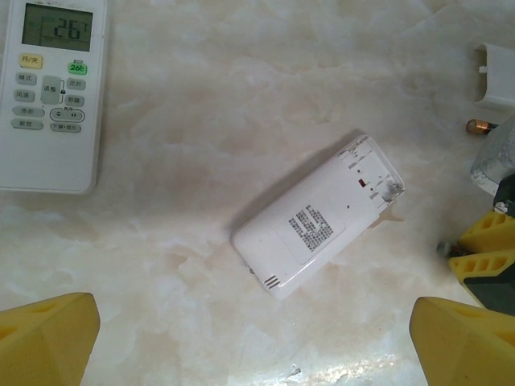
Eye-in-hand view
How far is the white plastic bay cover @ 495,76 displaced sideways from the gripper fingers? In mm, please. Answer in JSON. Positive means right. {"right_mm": 207}
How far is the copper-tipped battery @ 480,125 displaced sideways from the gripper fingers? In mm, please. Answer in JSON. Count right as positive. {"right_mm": 185}
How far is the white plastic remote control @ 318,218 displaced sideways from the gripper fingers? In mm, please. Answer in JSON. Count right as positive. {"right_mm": 42}
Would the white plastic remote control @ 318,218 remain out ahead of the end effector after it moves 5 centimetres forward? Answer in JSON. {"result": true}
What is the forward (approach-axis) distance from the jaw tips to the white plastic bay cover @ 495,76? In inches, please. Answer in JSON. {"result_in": 8.7}
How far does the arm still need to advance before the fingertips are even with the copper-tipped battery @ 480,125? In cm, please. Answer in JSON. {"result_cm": 18.8}
